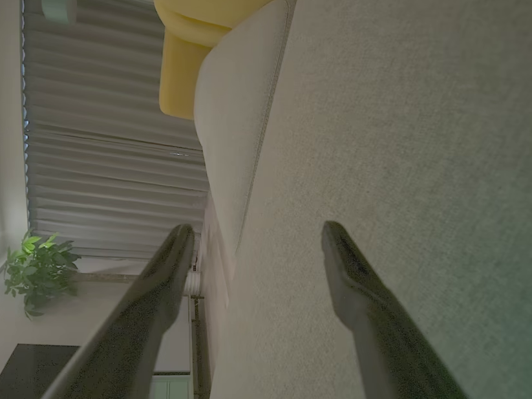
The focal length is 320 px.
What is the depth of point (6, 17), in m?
2.926
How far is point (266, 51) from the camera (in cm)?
56.6
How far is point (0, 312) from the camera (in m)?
3.015
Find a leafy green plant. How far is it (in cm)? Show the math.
Pixel: (39, 269)
Edge pixels: (36, 315), (45, 238)
Size in pixels = √((45 − 36)² + (315 − 238)²) = 78 px
Physical size ≈ 77.4 cm
Distance from the camera = focal length × physical size ÷ size in pixels = 320 × 77.4 ÷ 78 = 317.5 cm
